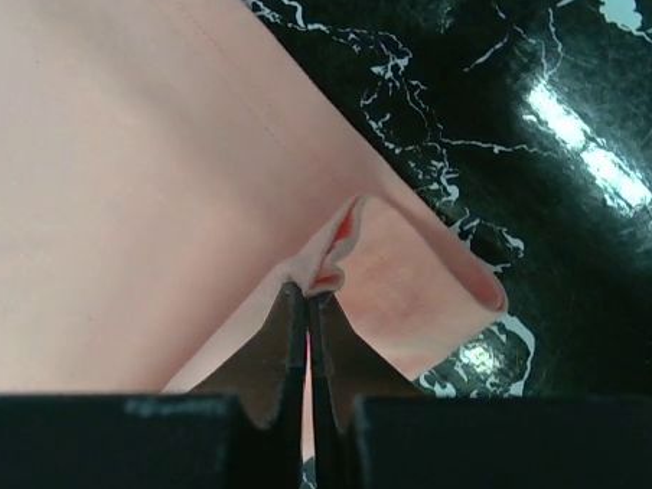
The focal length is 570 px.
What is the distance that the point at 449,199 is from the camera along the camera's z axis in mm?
193

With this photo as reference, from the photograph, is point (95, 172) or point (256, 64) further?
point (95, 172)

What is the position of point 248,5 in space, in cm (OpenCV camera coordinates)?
(-2.6, -7.9, 18.4)

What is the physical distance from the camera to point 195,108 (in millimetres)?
202

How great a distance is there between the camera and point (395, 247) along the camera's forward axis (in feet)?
0.65

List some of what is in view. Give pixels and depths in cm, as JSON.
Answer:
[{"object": "black marble table", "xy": [597, 46], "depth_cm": 16.4}]

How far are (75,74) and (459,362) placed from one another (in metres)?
0.18

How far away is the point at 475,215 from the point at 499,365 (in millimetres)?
60

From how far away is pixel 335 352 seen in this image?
98mm

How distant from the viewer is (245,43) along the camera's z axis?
18.8cm

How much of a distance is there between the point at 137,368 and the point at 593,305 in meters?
0.19

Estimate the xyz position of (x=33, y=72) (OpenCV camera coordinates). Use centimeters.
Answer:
(-11.3, -6.6, 21.3)

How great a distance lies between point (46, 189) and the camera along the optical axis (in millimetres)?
233

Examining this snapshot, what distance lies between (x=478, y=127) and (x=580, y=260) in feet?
0.19

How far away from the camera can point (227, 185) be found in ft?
0.69

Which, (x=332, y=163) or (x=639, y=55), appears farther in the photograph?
(x=332, y=163)

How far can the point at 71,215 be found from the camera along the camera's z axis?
23.6 centimetres

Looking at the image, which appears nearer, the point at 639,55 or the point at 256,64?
the point at 639,55
